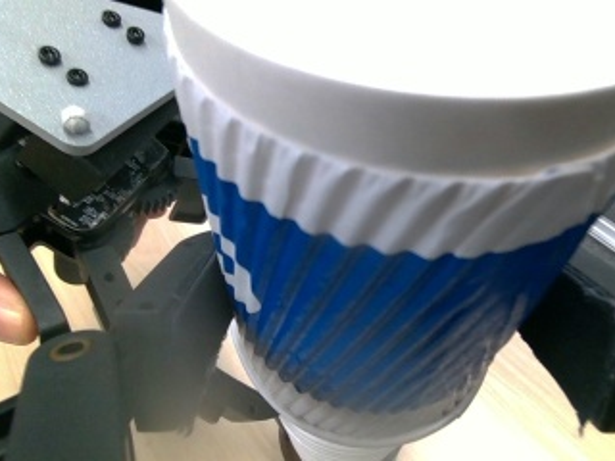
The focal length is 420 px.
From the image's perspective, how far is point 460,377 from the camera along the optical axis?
0.072 meters

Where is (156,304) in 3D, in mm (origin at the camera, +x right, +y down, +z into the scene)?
(-24, 12, 69)

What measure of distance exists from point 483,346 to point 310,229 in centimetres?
3.8

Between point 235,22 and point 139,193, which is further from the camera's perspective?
point 139,193

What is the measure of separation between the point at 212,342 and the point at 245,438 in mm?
335

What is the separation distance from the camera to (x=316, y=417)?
8.2 cm

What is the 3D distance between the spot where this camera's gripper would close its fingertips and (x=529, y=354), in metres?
0.373

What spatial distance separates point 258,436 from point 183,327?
346mm

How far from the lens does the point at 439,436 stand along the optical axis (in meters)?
0.367

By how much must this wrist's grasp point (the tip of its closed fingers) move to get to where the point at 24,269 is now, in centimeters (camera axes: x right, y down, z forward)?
(-10.3, 0.4, 2.1)

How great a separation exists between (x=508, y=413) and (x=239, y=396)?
12.83 inches

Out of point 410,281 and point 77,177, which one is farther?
point 77,177

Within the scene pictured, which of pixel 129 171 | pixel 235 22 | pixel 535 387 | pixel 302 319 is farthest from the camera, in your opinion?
pixel 535 387

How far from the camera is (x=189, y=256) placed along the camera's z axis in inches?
3.27

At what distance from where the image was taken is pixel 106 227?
149 mm

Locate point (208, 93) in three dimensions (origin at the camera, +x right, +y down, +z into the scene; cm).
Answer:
(-1.0, -1.5, 4.5)

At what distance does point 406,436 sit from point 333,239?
0.190 feet

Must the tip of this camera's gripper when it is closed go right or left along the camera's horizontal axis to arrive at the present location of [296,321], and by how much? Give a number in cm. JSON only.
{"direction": "left", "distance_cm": 1.7}

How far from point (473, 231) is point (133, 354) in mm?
54

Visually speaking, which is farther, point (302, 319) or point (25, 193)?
point (25, 193)

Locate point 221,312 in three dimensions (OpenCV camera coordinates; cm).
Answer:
(-1.7, 1.6, 8.5)

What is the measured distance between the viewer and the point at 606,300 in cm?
6.8

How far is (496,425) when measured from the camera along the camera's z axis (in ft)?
1.208

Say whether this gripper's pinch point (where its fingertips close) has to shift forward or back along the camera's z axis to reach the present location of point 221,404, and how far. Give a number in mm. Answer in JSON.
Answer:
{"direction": "forward", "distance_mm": 37}

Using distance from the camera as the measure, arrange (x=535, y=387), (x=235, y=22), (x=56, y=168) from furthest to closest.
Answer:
(x=535, y=387), (x=56, y=168), (x=235, y=22)

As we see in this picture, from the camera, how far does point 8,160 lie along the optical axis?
0.132m

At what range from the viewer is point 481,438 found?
0.363 metres
